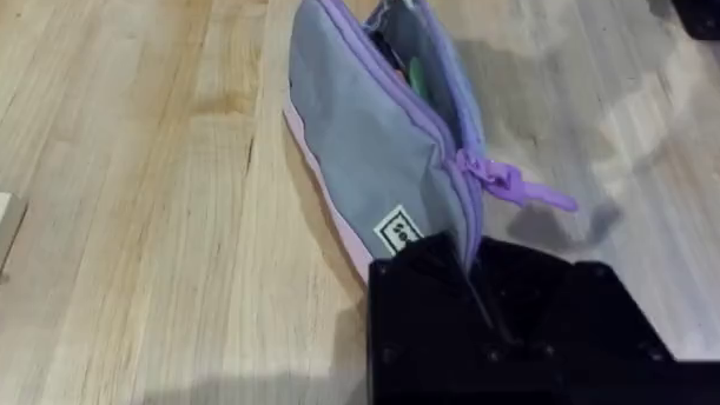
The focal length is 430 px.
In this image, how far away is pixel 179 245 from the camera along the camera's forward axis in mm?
266

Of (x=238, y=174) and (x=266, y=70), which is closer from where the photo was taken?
(x=238, y=174)

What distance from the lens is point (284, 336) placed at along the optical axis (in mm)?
246

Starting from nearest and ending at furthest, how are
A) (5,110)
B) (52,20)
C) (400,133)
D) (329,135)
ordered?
(400,133) < (329,135) < (5,110) < (52,20)

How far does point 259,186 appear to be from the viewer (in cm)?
28.9

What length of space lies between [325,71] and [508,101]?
17.9 centimetres

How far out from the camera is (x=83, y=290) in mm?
249

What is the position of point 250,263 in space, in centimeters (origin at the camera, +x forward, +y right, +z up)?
(26.4, -6.8, -3.7)

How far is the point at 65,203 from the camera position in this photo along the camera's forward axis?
27.3cm

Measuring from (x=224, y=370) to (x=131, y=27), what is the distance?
27.9cm

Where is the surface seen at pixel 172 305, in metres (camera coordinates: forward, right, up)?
(0.249, -0.109, -0.060)

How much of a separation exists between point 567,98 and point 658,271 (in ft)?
0.485

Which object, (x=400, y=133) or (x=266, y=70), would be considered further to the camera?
(x=266, y=70)

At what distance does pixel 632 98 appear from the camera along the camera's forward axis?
35.4 cm

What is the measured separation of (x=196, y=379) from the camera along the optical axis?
232 millimetres

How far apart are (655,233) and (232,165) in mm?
297

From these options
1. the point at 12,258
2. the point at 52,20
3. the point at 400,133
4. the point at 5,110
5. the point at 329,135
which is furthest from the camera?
the point at 52,20

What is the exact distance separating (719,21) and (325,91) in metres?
0.391

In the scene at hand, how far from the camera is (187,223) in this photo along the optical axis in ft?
0.896

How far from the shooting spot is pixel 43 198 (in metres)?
0.273

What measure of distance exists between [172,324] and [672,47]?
46.2 cm

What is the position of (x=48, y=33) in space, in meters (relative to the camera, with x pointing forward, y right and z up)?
(0.336, -0.242, 0.131)

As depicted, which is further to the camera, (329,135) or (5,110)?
(5,110)
